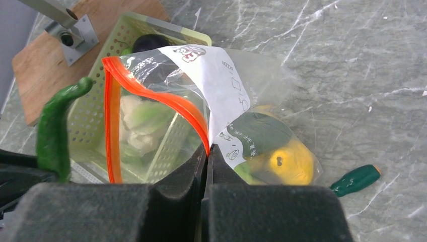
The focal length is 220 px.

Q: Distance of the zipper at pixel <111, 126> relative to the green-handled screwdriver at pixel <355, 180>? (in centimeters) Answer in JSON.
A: {"answer_cm": 32}
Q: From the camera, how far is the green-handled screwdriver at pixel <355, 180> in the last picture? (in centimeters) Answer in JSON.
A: {"answer_cm": 30}
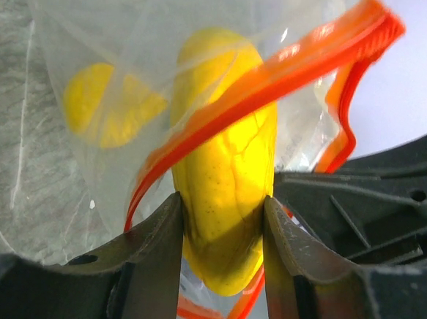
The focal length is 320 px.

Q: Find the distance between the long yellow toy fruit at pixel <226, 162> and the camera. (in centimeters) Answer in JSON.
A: {"answer_cm": 12}
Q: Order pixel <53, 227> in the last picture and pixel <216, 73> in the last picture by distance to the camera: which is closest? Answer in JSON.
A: {"answer": "pixel <216, 73> in the last picture"}
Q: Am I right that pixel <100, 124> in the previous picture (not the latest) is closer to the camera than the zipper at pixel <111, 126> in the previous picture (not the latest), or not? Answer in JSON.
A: {"answer": false}
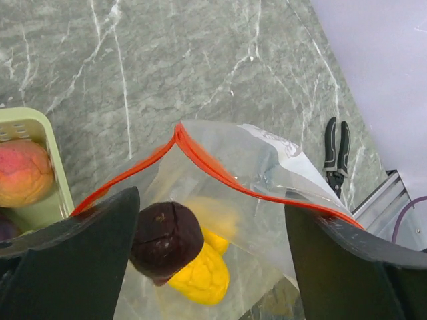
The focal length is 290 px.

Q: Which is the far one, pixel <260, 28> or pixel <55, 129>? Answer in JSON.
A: {"answer": "pixel <260, 28>"}
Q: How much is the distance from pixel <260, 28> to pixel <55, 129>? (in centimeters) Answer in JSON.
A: {"answer_cm": 35}
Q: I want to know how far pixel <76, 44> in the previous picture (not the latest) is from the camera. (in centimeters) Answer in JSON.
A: {"answer_cm": 33}
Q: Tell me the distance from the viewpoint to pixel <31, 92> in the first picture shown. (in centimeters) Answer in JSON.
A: {"answer_cm": 55}
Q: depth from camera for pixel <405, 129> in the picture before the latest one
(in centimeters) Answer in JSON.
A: {"answer_cm": 54}
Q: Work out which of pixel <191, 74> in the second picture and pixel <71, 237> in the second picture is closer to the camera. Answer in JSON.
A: {"answer": "pixel <191, 74> in the second picture"}
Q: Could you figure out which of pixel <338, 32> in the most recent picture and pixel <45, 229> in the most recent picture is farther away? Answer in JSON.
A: {"answer": "pixel <338, 32> in the most recent picture"}
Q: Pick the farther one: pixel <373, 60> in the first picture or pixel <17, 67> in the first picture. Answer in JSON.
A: {"answer": "pixel <17, 67> in the first picture"}
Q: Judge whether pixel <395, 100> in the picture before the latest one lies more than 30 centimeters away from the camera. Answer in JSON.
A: {"answer": true}
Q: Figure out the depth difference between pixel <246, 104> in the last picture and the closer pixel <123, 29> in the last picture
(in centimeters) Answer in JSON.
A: {"answer_cm": 7}
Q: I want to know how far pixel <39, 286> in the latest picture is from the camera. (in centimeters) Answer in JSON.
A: {"answer_cm": 7}
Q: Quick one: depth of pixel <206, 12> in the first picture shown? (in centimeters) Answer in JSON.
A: {"answer_cm": 45}
